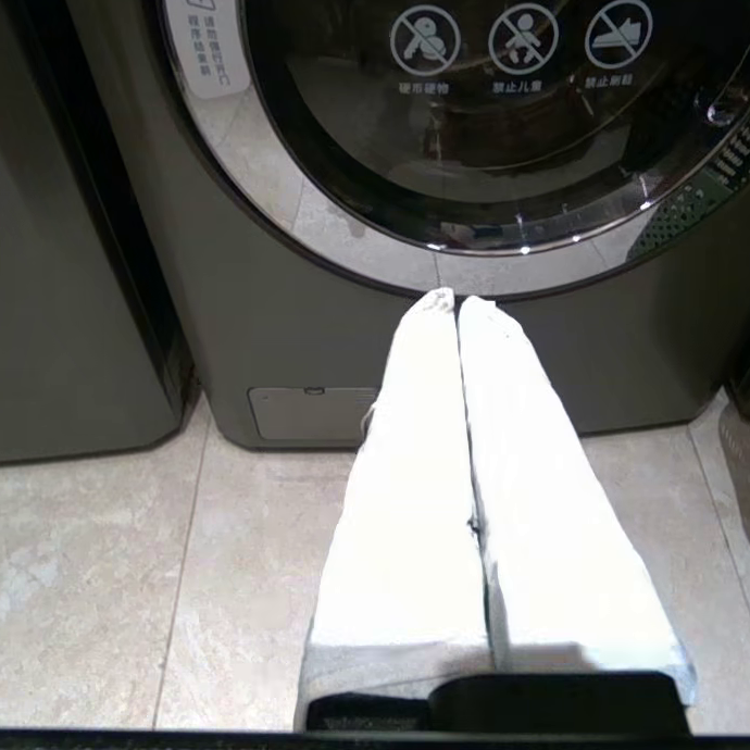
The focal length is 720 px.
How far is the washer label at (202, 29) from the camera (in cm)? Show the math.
Real size ≈ 5.0 cm
Edge pixels: (172, 35), (238, 24)
Size in pixels = √((238 − 172)² + (35 − 24)²) = 67 px
Distance from the camera = focal length × real size ÷ size in pixels = 720 × 5.0 ÷ 67 = 53.7 cm
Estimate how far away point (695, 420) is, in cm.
98.3
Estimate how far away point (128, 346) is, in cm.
81.9
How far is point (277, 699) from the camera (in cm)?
76.5
